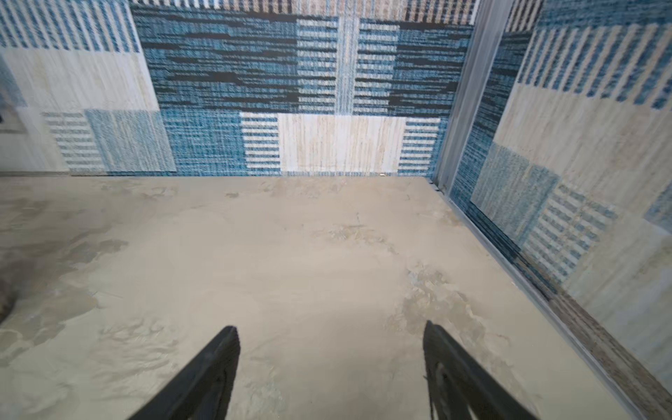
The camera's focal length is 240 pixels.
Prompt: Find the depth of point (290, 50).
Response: about 15.9 in

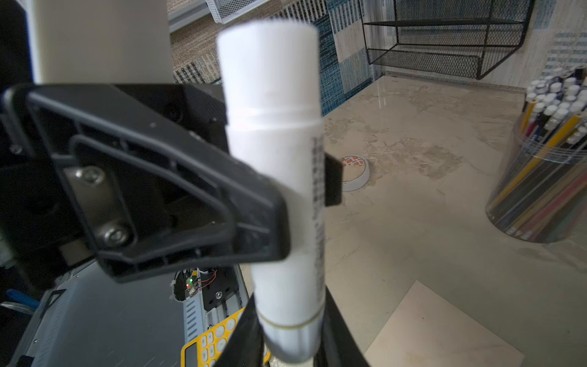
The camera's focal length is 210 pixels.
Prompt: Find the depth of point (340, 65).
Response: about 28.9 in

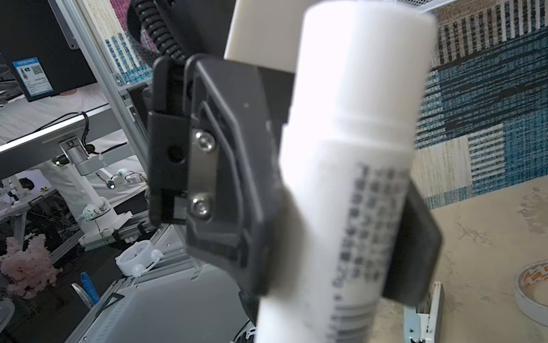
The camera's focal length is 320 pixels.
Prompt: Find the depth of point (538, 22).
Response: about 22.9 in

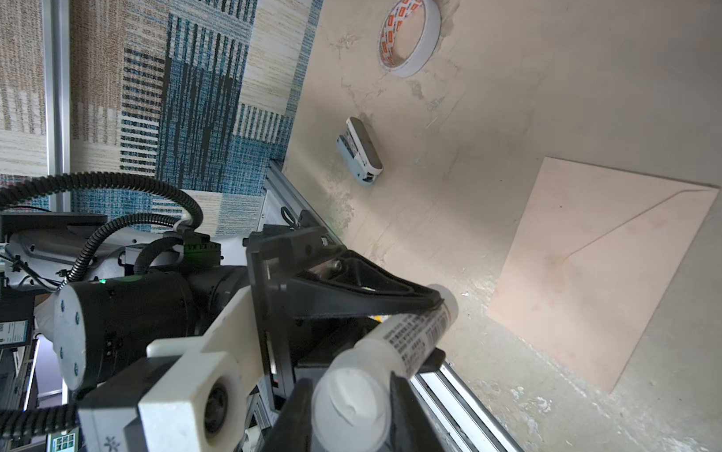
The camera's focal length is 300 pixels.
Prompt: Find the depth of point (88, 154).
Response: about 21.8 in

